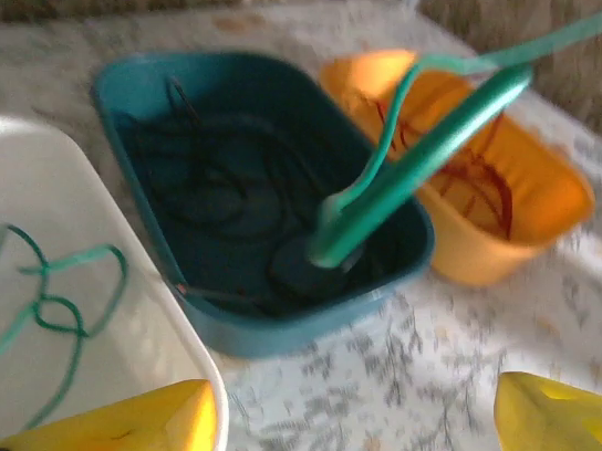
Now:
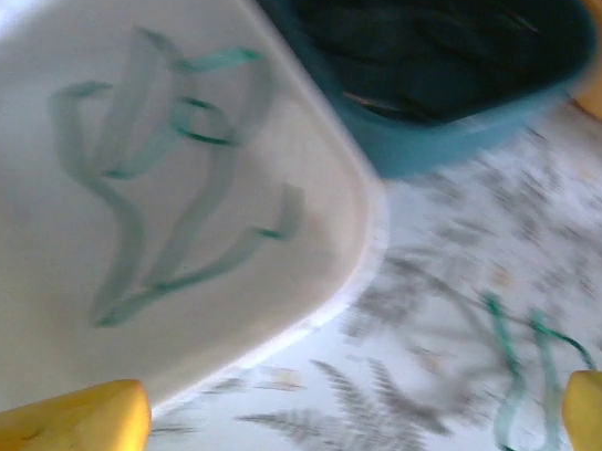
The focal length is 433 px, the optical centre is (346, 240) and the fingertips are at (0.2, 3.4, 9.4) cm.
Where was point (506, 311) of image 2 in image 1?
out of view
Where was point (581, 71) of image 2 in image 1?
[427, 256]
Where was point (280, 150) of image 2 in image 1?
[135, 341]
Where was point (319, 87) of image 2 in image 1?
[165, 280]
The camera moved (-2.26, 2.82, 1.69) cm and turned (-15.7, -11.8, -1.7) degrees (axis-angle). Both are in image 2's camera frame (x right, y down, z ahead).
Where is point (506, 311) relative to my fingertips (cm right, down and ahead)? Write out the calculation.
Same point in image 1: out of view, so can't triangulate
Depth by eye ≈ 23.2 cm
Right of the camera = (x − centre x) × depth ÷ focal length = (506 − 346) × 23.2 ÷ 433 = 8.6 cm
Down from the camera = (y − centre y) × depth ÷ focal length = (311 − 240) × 23.2 ÷ 433 = 3.8 cm
Offset = (right, down, depth) − fingertips = (8.6, 3.8, 23.2) − (0.2, 3.4, 9.4) = (8.4, 0.4, 13.8) cm
If I closed now, would that point be between the fingertips? no
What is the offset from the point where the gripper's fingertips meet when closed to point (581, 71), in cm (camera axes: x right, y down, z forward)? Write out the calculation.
Same point in image 1: (427, 256)
Lens distortion: small
With the camera's turn undone = (427, 256) rotated by (15.7, 11.8, 1.7) degrees = (530, 136)
Parallax in y = 136 − 71 = 65 px
Pixels from centre = 136 − 240 = -104 px
Depth = (focal length × move down − pixels from centre × move ahead) ÷ parallax = (433 × 2.82 − (-104) × 1.69) ÷ 65 = (1221.06 − (-175.76)) ÷ 65 = 1396.82 ÷ 65 = 21.5 cm
Right of the camera ≈ 11.8 cm
Down from the camera ≈ -8.5 cm
Offset = (right, down, depth) − fingertips = (11.8, -8.5, 21.5) − (0.2, 3.4, 9.4) = (11.6, -11.9, 12.1) cm
If I closed now, would that point be between the fingertips? no
